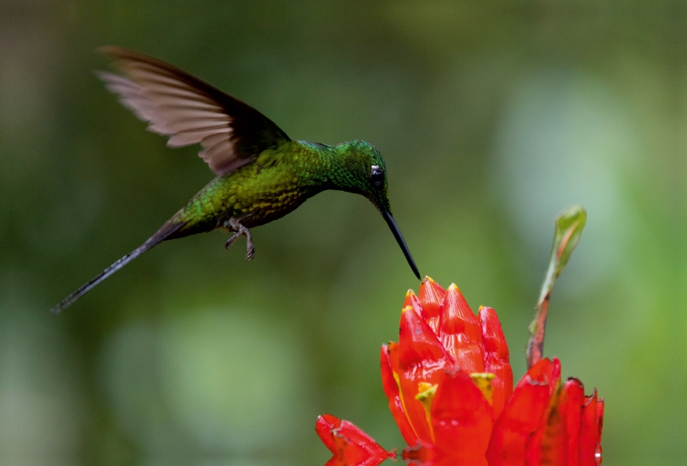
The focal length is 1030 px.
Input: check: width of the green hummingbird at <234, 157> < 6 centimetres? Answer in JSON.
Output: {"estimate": false}
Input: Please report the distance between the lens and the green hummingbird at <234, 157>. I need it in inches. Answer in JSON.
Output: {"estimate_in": 15.4}
